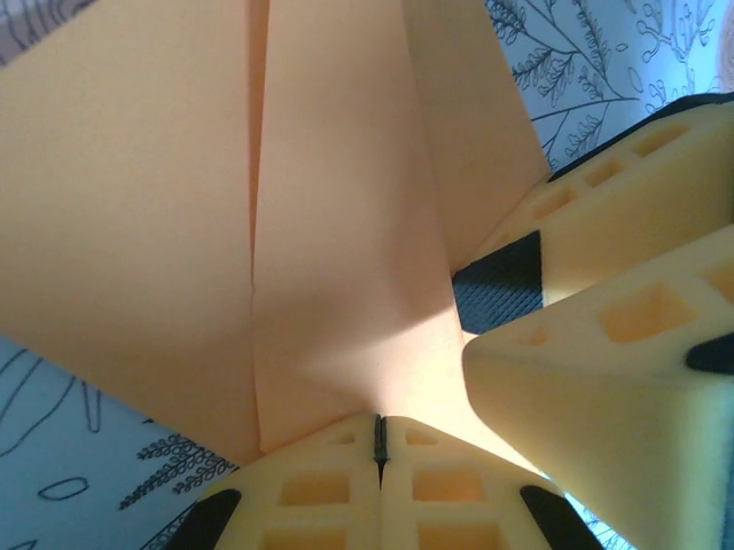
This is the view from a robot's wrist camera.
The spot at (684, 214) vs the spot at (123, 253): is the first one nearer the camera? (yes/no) No.
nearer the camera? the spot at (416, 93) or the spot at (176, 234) The spot at (176, 234).
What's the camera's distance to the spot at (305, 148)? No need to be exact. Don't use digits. Seven centimetres.
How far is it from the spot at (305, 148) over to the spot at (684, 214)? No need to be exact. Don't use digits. Seven centimetres.
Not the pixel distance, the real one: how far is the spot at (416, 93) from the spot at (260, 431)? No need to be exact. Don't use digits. Seven centimetres.
